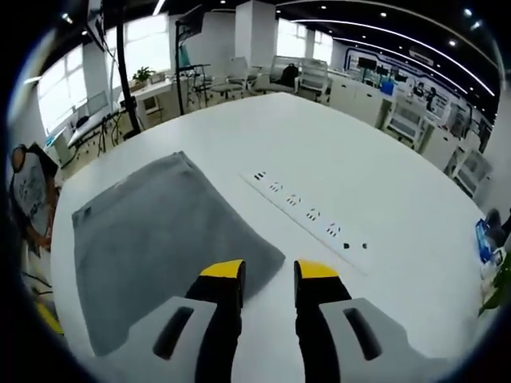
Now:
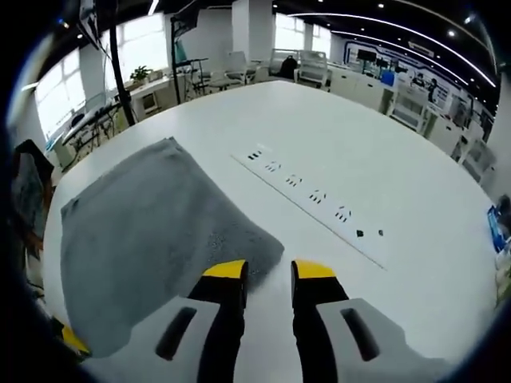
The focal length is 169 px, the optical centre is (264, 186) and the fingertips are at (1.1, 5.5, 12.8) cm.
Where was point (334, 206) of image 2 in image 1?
[327, 223]
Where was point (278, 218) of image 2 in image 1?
[280, 233]
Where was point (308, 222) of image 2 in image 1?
[305, 236]
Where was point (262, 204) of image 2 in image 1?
[267, 221]
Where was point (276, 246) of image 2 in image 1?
[278, 256]
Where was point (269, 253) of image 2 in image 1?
[273, 261]
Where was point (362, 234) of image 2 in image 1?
[348, 246]
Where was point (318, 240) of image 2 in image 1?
[313, 251]
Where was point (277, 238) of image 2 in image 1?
[279, 248]
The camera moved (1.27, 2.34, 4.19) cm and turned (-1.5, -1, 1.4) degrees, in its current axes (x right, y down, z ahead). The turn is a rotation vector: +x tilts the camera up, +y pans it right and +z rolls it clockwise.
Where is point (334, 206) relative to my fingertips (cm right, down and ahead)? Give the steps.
Same point in image 1: (327, 223)
Lens distortion: too large to triangulate
Estimated depth: about 20.8 cm
Right of the camera: about 9.3 cm
Down from the camera: about 2.6 cm
Offset = (right, down, depth) - fingertips = (9.3, 2.6, 20.8) - (1.1, 5.5, 12.8) = (8.2, -2.9, 8.0) cm
Is that point where the fingertips would close? no
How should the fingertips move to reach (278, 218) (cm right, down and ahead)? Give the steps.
Same point in image 1: (280, 233)
Lens distortion: too large to triangulate
Estimated depth: about 19.7 cm
Right of the camera = (x - centre x) * depth / focal length = (278 - 264) * 19.7 / 169 = 1.6 cm
Down from the camera = (y - centre y) * depth / focal length = (218 - 186) * 19.7 / 169 = 3.7 cm
Offset = (right, down, depth) - fingertips = (1.6, 3.7, 19.7) - (1.1, 5.5, 12.8) = (0.5, -1.8, 6.9) cm
Is that point where the fingertips would close? no
